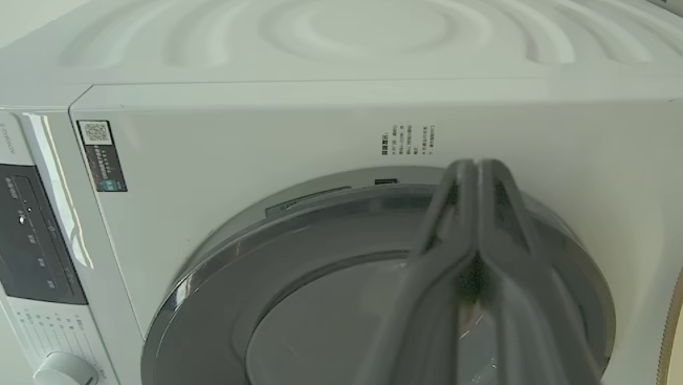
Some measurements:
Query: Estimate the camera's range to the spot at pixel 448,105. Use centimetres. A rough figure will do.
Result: 39
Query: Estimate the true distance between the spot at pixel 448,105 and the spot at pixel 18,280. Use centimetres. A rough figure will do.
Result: 38
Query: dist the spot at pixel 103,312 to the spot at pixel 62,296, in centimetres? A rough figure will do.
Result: 3
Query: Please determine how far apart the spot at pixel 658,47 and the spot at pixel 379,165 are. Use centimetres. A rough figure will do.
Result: 31
